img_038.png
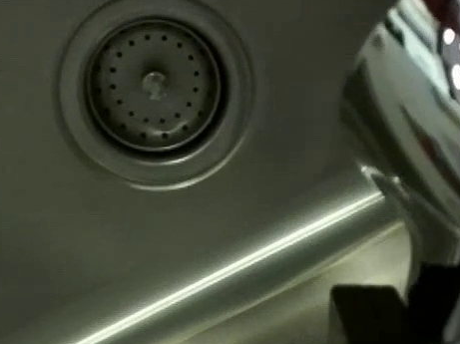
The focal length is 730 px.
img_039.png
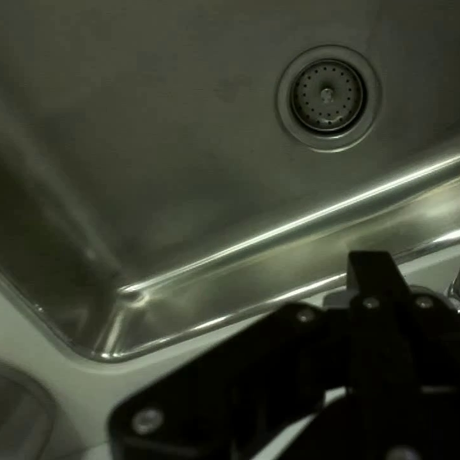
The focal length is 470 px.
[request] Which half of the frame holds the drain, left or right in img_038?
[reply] left
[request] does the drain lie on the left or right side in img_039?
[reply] right
